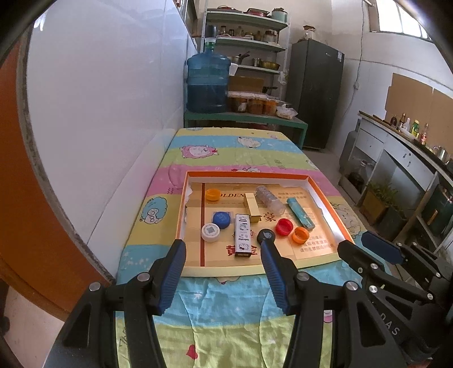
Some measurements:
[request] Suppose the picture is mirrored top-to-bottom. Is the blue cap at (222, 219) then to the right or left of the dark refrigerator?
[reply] Left.
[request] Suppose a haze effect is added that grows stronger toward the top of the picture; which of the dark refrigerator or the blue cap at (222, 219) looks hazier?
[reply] The dark refrigerator.
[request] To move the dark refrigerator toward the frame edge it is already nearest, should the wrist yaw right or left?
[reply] Left.
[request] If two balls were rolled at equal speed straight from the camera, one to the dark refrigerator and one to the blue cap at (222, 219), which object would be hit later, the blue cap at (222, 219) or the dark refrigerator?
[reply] The dark refrigerator.
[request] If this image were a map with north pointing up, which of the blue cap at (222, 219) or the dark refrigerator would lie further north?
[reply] The dark refrigerator.
